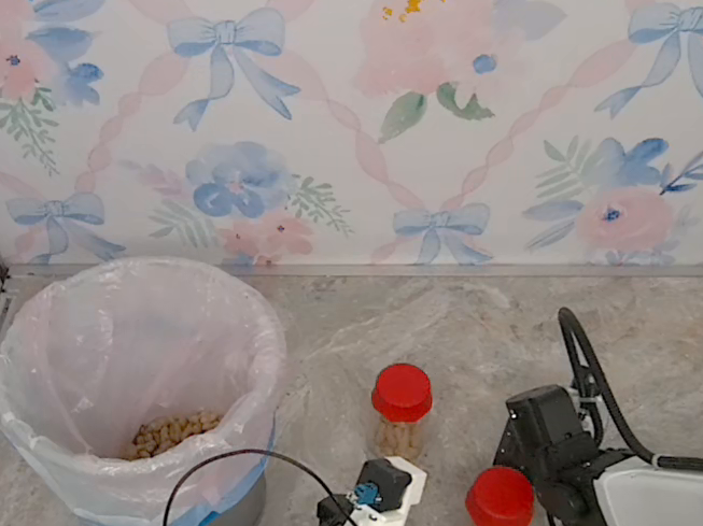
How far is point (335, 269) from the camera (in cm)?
124.3
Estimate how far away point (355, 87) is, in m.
1.041
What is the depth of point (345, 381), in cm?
110.9
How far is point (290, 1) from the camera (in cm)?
95.0
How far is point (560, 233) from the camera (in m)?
1.232
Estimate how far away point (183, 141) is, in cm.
108.8
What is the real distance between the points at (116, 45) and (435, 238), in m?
0.528
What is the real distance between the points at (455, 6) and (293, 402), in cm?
53.4
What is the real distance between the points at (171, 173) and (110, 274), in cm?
33.2
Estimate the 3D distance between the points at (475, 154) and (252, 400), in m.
0.557
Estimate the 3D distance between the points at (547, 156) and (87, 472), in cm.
76.3
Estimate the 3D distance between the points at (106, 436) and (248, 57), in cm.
49.8
